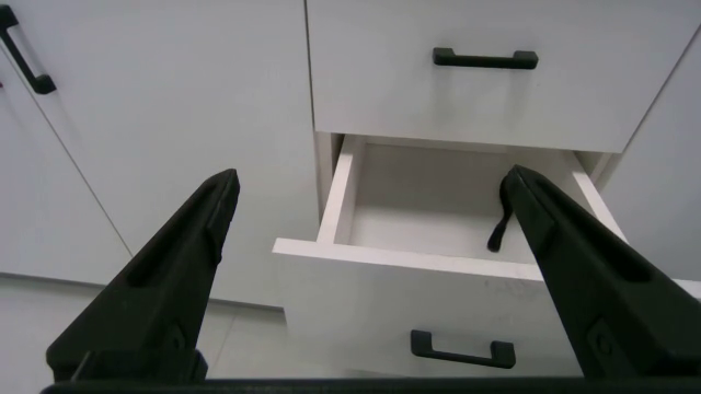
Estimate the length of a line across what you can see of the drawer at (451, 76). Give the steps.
True span ~ 36.2 cm
Edge pixels: (312, 76), (667, 76)
Span in the image = 667 - 312 = 355 px
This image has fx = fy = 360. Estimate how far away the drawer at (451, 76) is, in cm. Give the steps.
Distance = focal length * true span / span in the image = 360 * 36.2 / 355 = 36.7 cm
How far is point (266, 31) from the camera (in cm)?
36.9
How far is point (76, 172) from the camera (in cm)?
53.4
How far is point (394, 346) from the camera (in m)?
0.39
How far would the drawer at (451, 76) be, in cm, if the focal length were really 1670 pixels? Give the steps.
Distance = focal length * true span / span in the image = 1670 * 36.2 / 355 = 170.3 cm
